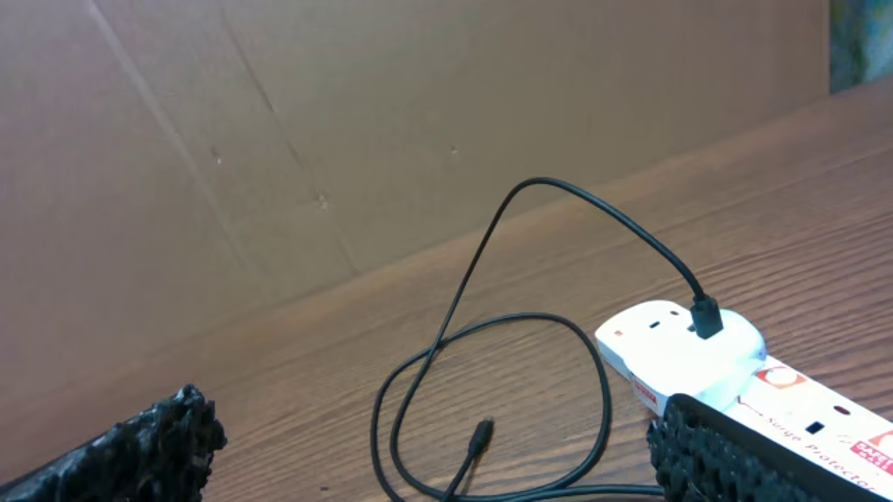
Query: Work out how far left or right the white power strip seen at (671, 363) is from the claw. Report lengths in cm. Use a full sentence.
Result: The left-right offset of the white power strip seen at (671, 363) with respect to the end effector is 12.4 cm right.
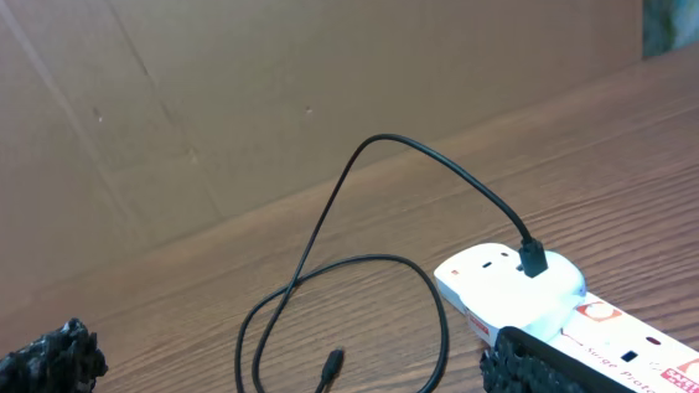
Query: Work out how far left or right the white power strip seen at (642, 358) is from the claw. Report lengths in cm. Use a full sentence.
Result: The left-right offset of the white power strip seen at (642, 358) with respect to the end effector is 18.1 cm right.
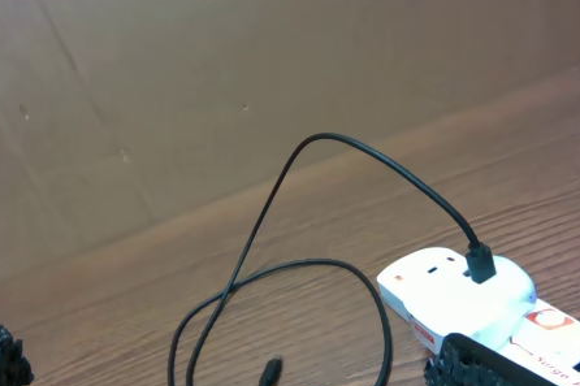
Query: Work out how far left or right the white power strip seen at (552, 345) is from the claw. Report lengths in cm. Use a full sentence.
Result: The left-right offset of the white power strip seen at (552, 345) with respect to the end effector is 17.2 cm right.
